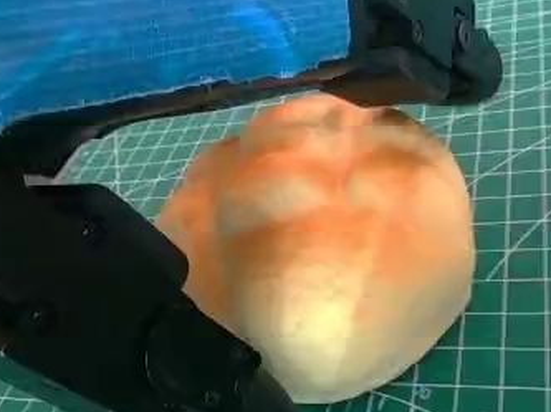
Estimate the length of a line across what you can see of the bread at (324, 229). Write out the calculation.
Actual size ≈ 6.7 cm
Edges: (233, 138), (436, 340)
Size in pixels = √((436 − 233)² + (340 − 138)²) = 286 px
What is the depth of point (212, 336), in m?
0.097
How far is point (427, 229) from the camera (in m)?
0.136
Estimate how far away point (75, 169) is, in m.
0.256
